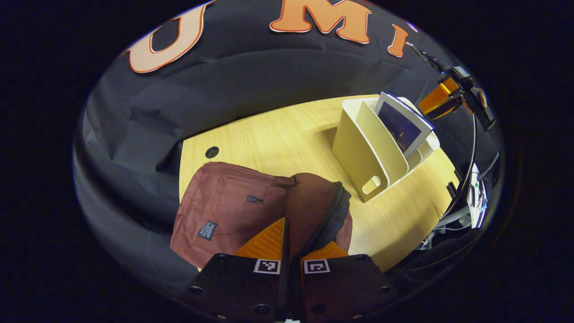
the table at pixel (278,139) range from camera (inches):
19
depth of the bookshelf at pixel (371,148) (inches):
10
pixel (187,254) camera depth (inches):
8
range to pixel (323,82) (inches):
19
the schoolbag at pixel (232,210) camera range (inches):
11
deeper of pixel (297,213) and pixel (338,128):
pixel (338,128)
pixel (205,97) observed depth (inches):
14
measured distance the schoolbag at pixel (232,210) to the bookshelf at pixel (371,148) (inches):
13
